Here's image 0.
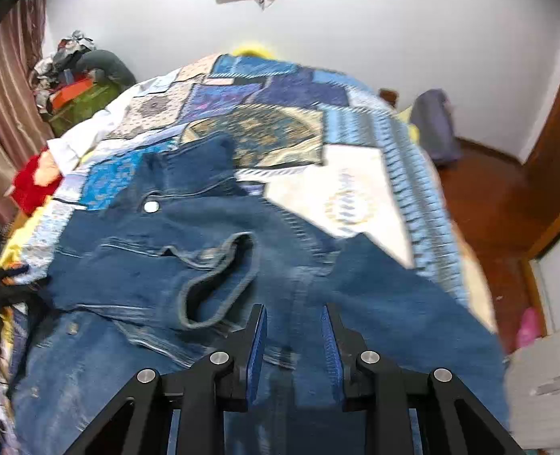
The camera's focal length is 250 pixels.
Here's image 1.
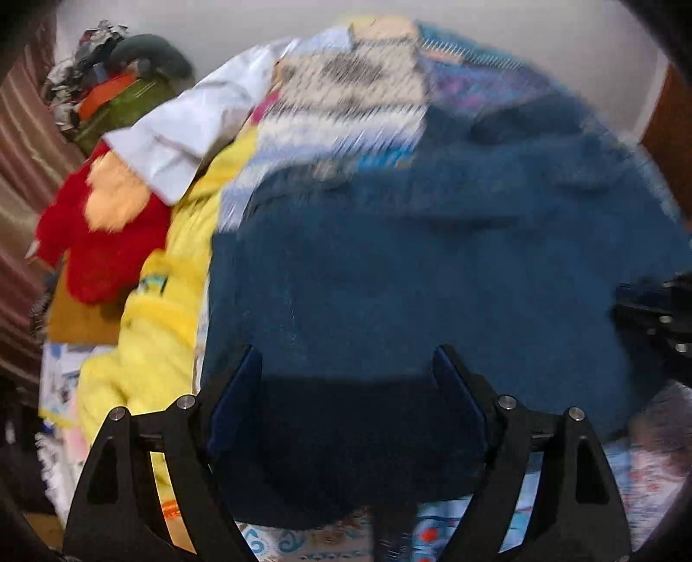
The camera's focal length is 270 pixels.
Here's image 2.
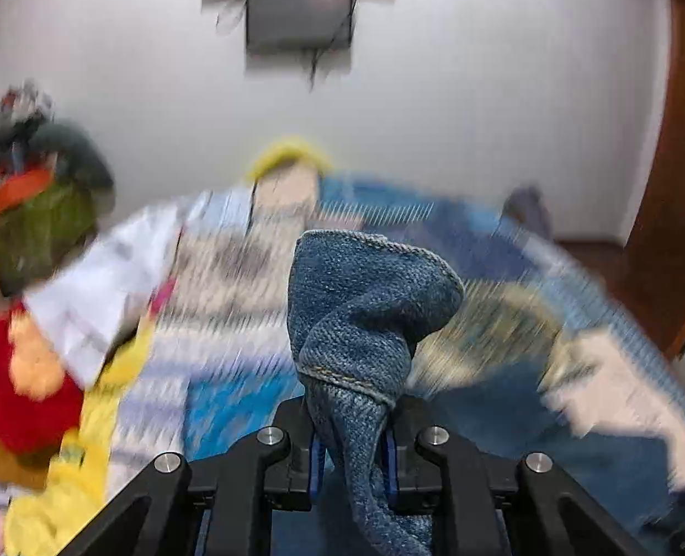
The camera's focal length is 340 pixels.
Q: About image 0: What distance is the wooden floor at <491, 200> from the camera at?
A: about 106.4 cm
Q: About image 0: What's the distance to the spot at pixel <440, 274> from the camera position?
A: about 20.7 cm
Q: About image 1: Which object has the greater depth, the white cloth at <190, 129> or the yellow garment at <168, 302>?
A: the white cloth
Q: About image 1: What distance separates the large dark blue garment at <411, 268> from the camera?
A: about 14.2 cm
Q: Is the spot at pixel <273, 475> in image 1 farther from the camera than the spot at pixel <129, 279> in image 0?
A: no
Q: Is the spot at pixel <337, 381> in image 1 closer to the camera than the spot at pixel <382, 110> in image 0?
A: yes
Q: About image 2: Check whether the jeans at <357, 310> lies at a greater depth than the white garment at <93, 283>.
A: no
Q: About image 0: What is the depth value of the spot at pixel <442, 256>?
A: about 22.3 cm
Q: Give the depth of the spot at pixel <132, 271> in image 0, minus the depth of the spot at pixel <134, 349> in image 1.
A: 11.2 cm
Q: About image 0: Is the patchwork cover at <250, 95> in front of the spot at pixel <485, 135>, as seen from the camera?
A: yes
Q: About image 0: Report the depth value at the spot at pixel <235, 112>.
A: about 41.0 cm
